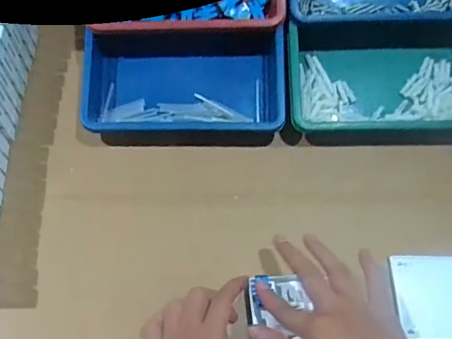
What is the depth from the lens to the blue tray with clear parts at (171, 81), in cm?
55.7
